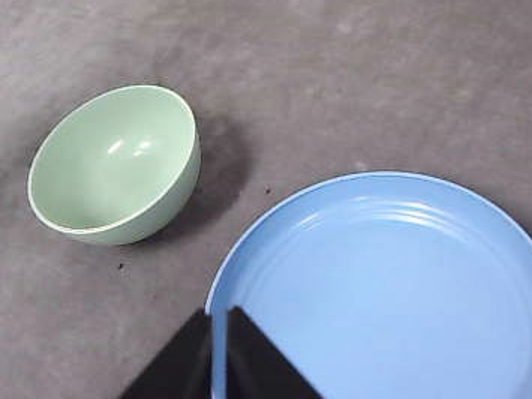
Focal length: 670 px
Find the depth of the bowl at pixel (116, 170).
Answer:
55.6 centimetres
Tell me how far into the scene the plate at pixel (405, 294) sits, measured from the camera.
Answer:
40.2 centimetres
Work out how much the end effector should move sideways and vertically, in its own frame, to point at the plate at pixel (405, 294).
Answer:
11.2 centimetres to the right; 14.3 centimetres down
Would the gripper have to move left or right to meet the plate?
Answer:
Right
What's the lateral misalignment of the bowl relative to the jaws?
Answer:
8.2 centimetres to the left
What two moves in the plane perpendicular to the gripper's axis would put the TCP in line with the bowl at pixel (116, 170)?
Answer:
8.2 centimetres to the left; 13.0 centimetres down
